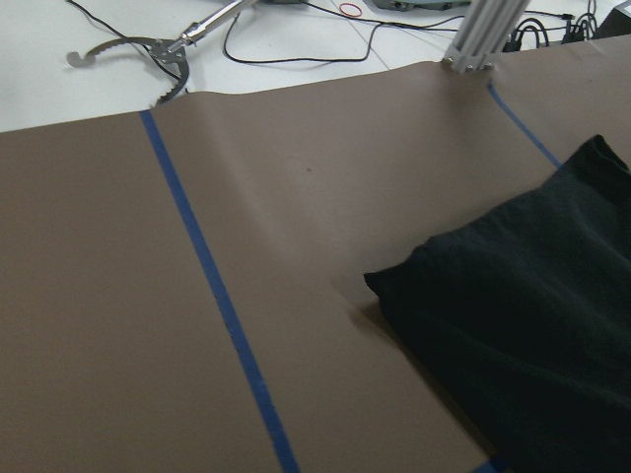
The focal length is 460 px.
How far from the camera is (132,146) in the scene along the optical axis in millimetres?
407

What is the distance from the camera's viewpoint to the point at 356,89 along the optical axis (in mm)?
517

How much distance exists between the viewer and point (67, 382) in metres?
0.290

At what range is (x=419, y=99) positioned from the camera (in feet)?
1.739

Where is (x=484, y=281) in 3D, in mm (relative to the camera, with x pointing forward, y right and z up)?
(380, 140, -35)

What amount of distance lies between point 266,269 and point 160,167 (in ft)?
0.443

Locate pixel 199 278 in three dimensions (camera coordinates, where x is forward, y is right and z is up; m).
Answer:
(0.348, -0.088, -0.030)

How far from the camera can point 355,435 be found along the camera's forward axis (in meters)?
0.305

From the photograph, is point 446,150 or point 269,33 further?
point 269,33

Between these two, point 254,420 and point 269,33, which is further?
point 269,33

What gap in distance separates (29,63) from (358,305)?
538mm

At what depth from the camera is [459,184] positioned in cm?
46.2

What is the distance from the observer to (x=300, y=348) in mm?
332

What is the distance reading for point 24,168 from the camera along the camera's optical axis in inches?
14.70

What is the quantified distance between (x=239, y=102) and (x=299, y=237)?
0.559 feet

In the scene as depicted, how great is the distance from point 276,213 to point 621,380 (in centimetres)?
30.4

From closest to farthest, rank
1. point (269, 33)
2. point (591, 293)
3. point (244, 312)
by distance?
point (244, 312)
point (591, 293)
point (269, 33)

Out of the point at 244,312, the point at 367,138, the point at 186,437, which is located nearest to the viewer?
the point at 186,437

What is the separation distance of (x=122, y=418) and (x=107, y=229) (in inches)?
5.72

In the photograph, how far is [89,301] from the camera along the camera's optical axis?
322mm

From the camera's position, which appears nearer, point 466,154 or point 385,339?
point 385,339

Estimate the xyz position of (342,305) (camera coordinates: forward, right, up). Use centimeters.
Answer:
(35.8, 2.1, -5.2)

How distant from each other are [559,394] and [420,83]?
37.0 centimetres
